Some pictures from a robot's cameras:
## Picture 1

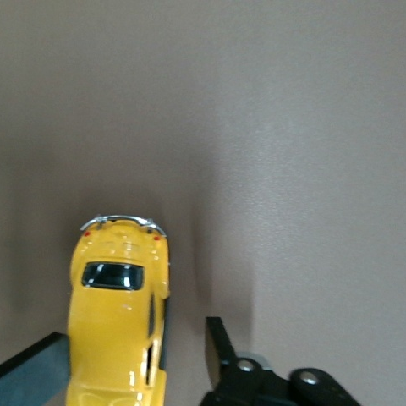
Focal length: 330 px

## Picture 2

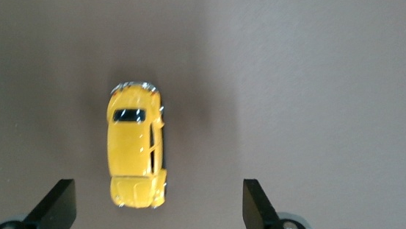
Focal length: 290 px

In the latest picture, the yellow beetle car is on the left.
